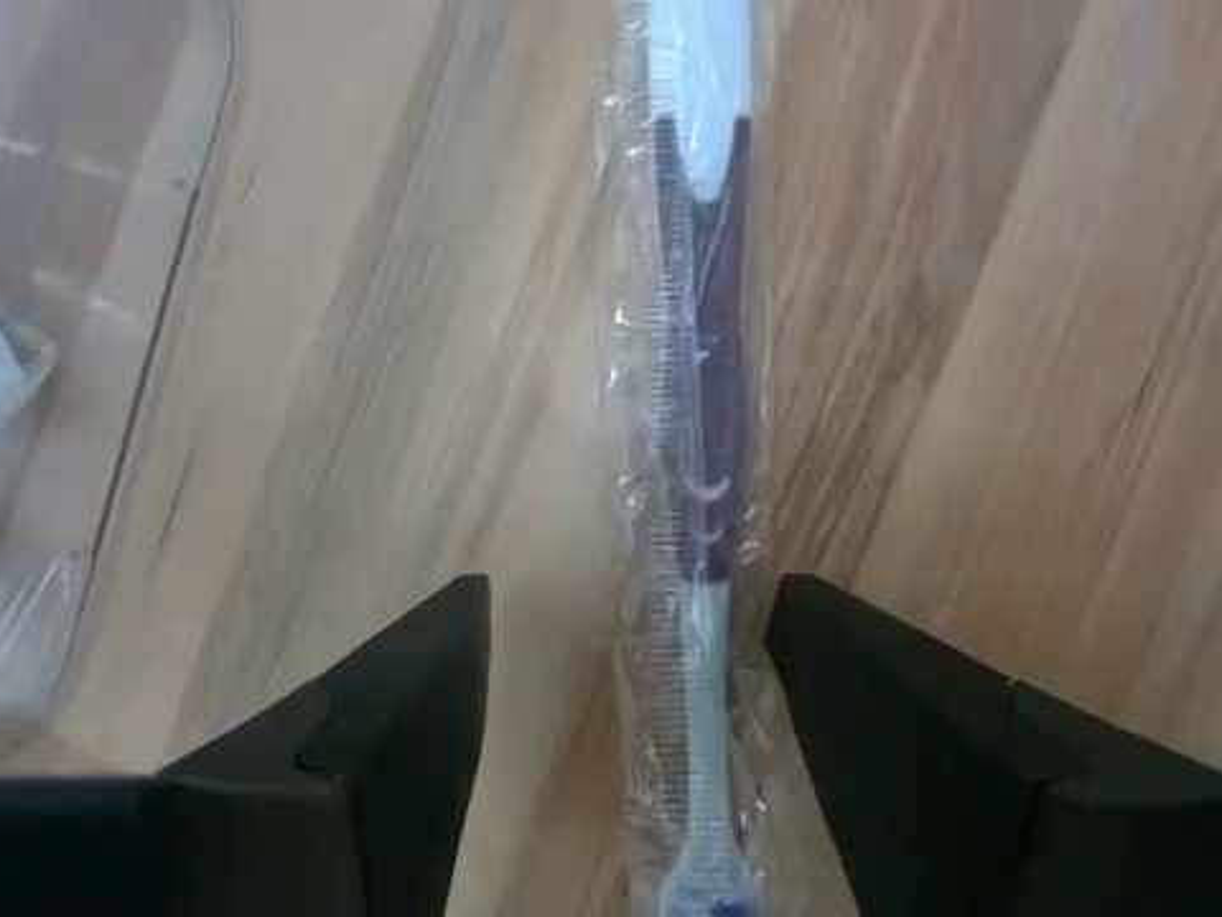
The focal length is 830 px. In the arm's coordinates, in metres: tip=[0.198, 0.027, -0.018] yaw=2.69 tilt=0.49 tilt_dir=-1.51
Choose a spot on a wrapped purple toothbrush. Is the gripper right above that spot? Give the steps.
Wrapped purple toothbrush: at (691, 485)
Spot straight below the gripper: (651, 609)
Gap right in the image ≈ 0.007 m
Gap up in the image ≈ 0.016 m
Image right, in the arm's axes = (cos(yaw), sin(yaw)) = (cos(2.69), sin(2.69)) = (-0.900, 0.436)
Image up, in the arm's axes = (-sin(yaw), cos(yaw)) = (-0.436, -0.900)
Move = gap right × image right + gap up × image up = 0.007 × (-0.900, 0.436) + 0.016 × (-0.436, -0.900) = (-0.013, -0.011) m
Goal = tip + move = (0.198, 0.027) + (-0.013, -0.011) = (0.185, 0.016) m
Length of the move = √((-0.013)² + (-0.011)²) = 0.017 m
Lined up (within 0.02 m)? 0.017 < 0.02, so yes
